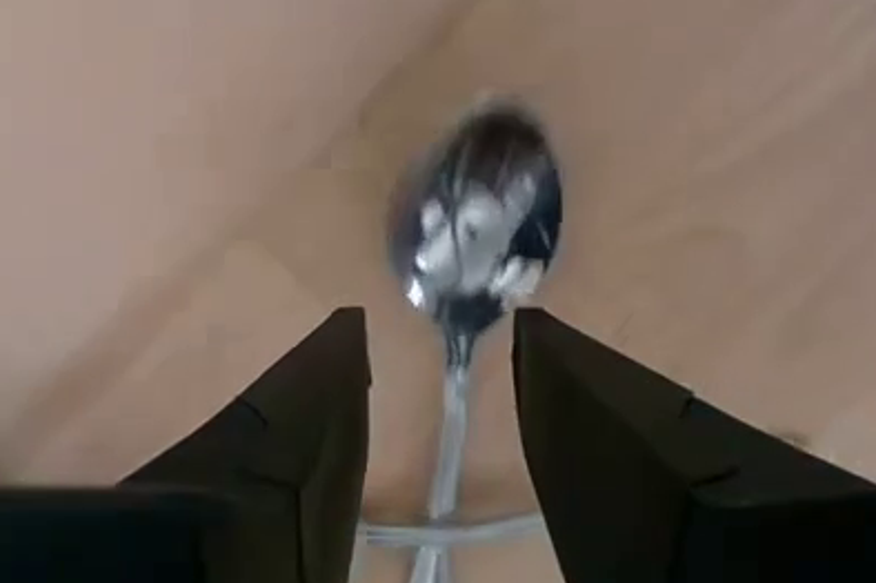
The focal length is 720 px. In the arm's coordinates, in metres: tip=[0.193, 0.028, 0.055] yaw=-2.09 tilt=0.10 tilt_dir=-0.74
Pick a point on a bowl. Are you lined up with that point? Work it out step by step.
Bowl: at (483, 230)
Where the gripper would land: (417, 263)
Offset right in the image ≈ 0.013 m
Offset up in the image ≈ 0.008 m
Image right, in the arm's axes = (cos(yaw), sin(yaw)) = (cos(-2.09), sin(-2.09)) = (-0.496, -0.868)
Image up, in the arm's axes = (-sin(yaw), cos(yaw)) = (0.868, -0.496)
Move = offset right · image right + offset up · image up = 0.013 · (-0.496, -0.868) + 0.008 · (0.868, -0.496) = (0.000, -0.015) m
New position = tip + move = (0.193, 0.028) + (0.000, -0.015) = (0.193, 0.013) m
Distance to move = √(0.000² + (-0.015)²) = 0.015 m
Lined up (within 0.02 m)? 0.015 < 0.02, so yes
